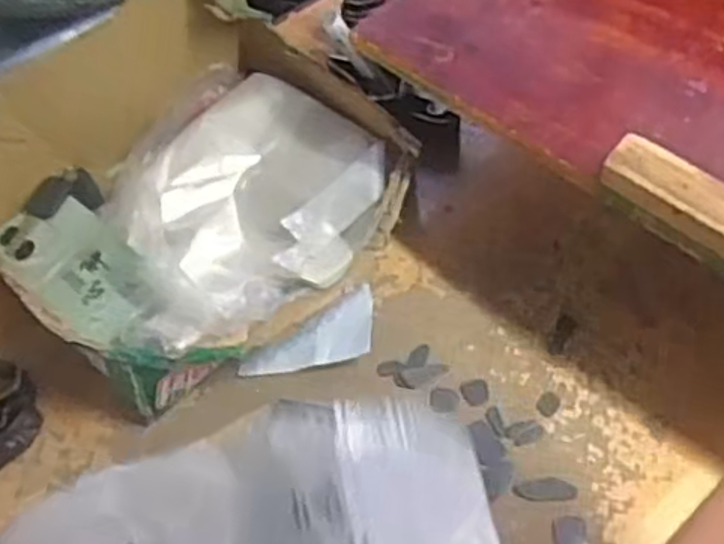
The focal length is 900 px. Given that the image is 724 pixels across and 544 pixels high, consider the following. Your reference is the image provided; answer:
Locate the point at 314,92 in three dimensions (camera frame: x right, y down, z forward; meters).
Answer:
(-0.040, -0.155, 0.777)

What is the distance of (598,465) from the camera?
626 mm

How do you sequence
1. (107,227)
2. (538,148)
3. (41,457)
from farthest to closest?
(107,227)
(41,457)
(538,148)

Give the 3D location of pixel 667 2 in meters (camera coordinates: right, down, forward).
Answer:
(0.225, -0.198, 0.647)

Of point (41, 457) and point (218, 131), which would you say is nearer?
point (41, 457)

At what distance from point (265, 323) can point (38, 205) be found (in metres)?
0.24

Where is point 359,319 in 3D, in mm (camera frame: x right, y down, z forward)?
(-1, 37, 706)

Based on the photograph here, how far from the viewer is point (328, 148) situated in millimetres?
760

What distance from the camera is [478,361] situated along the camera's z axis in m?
0.68

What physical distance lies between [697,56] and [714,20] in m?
0.04

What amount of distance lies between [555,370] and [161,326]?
0.29 metres

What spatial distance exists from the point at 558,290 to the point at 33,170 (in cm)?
43.5

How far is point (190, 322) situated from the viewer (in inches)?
25.86

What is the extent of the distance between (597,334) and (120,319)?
359mm

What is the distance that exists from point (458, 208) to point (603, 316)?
0.16m

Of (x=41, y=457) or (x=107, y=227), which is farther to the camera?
(x=107, y=227)

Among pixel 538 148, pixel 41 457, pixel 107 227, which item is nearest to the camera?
pixel 538 148

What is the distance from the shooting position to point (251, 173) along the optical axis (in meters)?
0.76

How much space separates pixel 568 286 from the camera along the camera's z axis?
2.336ft

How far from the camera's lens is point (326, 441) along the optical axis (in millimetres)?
442

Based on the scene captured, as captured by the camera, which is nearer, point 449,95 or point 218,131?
point 449,95

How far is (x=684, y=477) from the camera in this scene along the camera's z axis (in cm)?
61.3

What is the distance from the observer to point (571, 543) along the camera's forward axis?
1.962 ft
